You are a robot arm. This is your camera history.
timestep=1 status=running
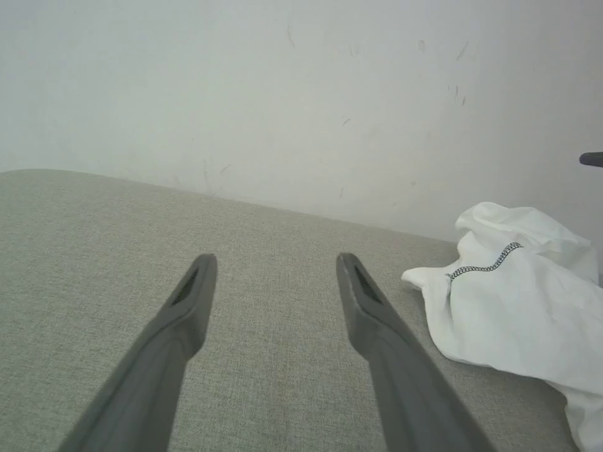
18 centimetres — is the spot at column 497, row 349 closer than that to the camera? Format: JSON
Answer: {"value": false}
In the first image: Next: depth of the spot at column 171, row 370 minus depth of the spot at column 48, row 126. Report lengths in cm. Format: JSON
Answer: {"value_cm": -46.9}
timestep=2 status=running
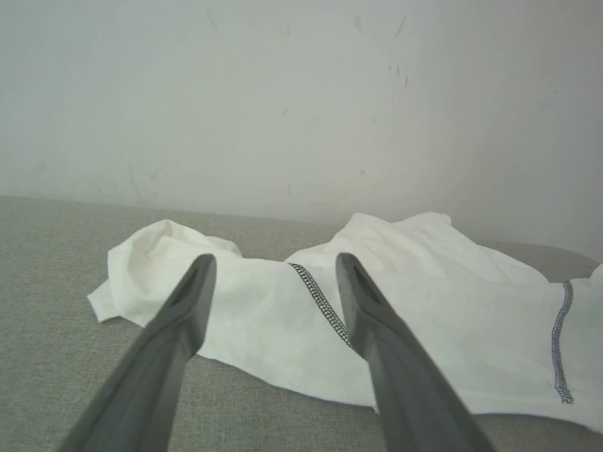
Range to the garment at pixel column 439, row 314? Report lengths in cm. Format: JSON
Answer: {"value_cm": 26.2}
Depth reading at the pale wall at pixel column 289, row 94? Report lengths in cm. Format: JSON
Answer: {"value_cm": 46.7}
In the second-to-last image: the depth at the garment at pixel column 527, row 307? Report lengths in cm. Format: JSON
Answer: {"value_cm": 24.4}
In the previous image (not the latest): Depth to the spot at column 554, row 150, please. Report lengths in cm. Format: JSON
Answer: {"value_cm": 55.0}
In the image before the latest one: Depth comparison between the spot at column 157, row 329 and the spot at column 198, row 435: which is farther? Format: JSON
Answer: {"value": "spot at column 198, row 435"}
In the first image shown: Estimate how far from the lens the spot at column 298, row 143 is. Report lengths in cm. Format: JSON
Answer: {"value_cm": 55.4}
